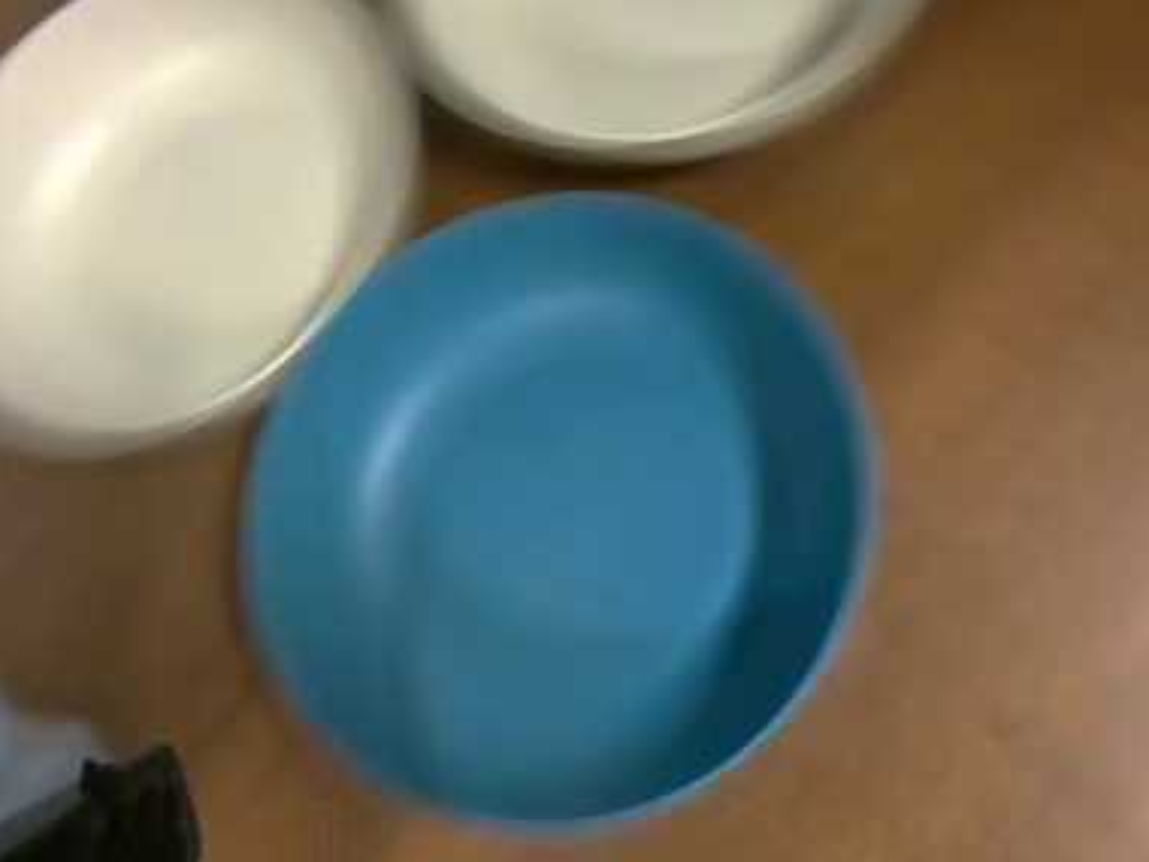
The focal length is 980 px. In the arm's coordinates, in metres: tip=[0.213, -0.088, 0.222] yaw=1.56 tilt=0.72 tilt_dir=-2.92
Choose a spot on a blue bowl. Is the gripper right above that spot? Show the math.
Blue bowl: at (560, 518)
Spot straight below the gripper: (807, 737)
Offset right in the image ≈ -0.085 m
Offset up in the image ≈ 0.074 m
Image right, in the arm's axes = (cos(yaw), sin(yaw)) = (cos(1.56), sin(1.56)) = (0.011, 1.000)
Image up, in the arm's axes = (-sin(yaw), cos(yaw)) = (-1.000, 0.011)
Move = offset right × image right + offset up × image up = -0.085 × (0.011, 1.000) + 0.074 × (-1.000, 0.011) = (-0.075, -0.084) m
Target = tip + move = (0.213, -0.088) + (-0.075, -0.084) = (0.138, -0.172) m
Distance to move = √((-0.075)² + (-0.084)²) = 0.113 m
Lined up (within 0.02 m)? 0.113 ≥ 0.02, so no
